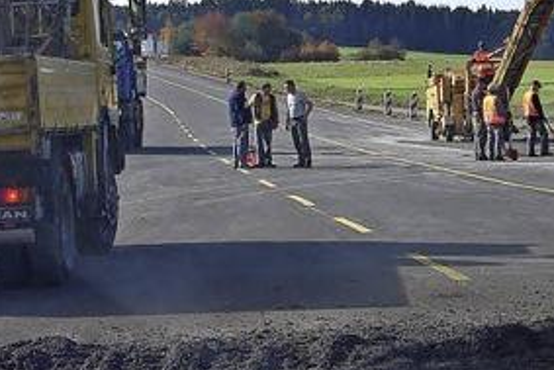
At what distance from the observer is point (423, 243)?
1560 cm

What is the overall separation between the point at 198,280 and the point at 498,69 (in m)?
28.1

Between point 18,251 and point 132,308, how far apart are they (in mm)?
1818

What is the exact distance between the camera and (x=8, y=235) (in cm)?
1220

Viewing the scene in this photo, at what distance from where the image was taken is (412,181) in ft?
85.4

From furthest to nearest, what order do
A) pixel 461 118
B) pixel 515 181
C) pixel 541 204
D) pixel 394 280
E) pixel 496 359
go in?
pixel 461 118
pixel 515 181
pixel 541 204
pixel 394 280
pixel 496 359

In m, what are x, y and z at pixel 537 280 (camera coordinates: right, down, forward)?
(2.23, 0.82, 12.30)

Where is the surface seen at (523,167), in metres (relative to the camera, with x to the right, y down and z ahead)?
(5.18, -0.37, 30.03)

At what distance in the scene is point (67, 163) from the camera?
13.7 m

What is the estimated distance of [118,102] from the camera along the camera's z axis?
19744 millimetres

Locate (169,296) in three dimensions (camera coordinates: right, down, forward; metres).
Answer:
(-0.91, 0.94, 12.27)

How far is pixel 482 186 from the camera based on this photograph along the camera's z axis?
23.9m

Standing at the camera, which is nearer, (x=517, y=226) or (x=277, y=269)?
(x=277, y=269)

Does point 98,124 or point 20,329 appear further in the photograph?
point 98,124

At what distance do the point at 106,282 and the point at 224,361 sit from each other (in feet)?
14.7

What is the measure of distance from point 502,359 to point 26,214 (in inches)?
193

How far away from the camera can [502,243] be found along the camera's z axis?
15.3m

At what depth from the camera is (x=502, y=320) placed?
10117 millimetres

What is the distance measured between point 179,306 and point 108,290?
1.42 meters

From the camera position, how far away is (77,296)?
12591 millimetres

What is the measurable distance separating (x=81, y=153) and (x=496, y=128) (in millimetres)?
20441

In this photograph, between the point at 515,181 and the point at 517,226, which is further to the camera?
the point at 515,181

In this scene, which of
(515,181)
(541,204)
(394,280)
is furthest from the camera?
(515,181)
